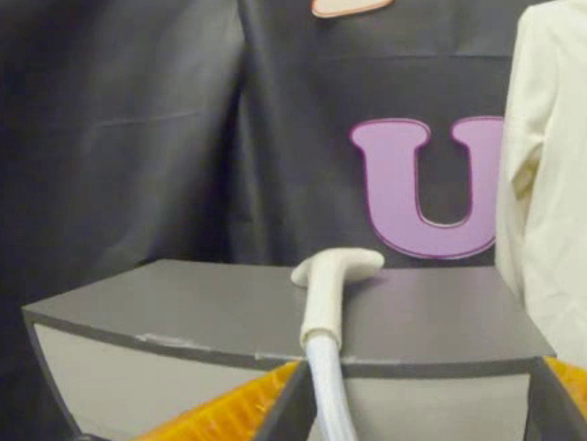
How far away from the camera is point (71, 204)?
2.162 feet

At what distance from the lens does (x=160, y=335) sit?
0.384 m

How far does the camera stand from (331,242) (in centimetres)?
90.2

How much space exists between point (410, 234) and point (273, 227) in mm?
277

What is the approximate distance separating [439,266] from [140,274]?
585 mm

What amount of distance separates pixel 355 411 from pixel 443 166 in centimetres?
64.0

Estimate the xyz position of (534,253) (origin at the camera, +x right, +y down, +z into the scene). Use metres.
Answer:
(0.253, 0.044, 0.421)

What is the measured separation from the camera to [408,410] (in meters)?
0.307

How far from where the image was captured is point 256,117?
85.3 centimetres

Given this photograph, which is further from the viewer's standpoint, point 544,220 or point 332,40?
point 332,40

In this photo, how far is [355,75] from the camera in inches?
32.59

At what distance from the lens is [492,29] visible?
0.723 metres

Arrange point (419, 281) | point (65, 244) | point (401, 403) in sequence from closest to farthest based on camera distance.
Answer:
point (401, 403), point (419, 281), point (65, 244)

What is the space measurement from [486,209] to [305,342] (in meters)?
0.630

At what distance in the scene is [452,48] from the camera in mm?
757

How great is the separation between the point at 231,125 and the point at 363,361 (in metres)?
0.644

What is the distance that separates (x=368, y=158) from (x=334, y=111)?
127 millimetres

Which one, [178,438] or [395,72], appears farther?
[395,72]

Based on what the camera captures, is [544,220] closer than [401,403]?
No

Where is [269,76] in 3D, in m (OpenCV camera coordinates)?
(-0.061, -0.321, 0.845)

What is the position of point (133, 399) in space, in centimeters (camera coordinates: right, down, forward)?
(-17.3, 20.1, 39.2)

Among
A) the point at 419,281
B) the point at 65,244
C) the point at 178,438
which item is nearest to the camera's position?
the point at 178,438

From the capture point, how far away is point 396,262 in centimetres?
90.3
